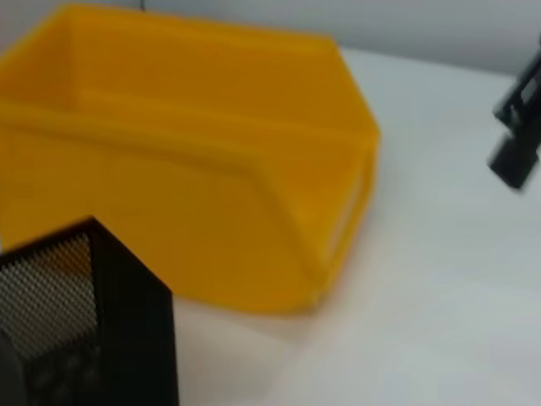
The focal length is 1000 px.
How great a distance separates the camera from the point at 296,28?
90.3 cm

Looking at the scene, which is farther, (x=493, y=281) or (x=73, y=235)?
(x=493, y=281)

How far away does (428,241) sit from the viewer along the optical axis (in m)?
0.642

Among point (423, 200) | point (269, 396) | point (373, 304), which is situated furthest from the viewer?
point (423, 200)

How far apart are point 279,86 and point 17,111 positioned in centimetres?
17.1

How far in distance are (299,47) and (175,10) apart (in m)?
0.351

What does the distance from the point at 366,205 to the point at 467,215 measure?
0.063m

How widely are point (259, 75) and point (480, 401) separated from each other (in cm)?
23.0

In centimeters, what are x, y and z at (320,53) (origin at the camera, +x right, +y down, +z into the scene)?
(3.0, -9.0, 60.4)

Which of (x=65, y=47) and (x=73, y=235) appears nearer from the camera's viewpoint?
(x=73, y=235)

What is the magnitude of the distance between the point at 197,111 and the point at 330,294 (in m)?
0.150

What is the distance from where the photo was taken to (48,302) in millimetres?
473

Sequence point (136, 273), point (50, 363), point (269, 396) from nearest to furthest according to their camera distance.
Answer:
point (50, 363) → point (136, 273) → point (269, 396)

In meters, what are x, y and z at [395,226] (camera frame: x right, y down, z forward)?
(0.079, 0.015, 0.655)

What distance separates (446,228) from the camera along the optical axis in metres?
0.654

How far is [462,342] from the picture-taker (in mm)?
567

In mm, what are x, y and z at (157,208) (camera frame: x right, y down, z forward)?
(-62, 3, 547)

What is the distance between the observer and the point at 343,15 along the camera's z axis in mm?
883

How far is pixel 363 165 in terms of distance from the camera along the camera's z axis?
0.607 metres

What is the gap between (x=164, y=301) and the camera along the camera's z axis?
422 millimetres

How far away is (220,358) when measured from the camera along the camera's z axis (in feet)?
1.807

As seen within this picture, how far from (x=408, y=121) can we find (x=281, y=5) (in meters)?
0.196

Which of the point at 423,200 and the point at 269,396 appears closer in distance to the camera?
the point at 269,396
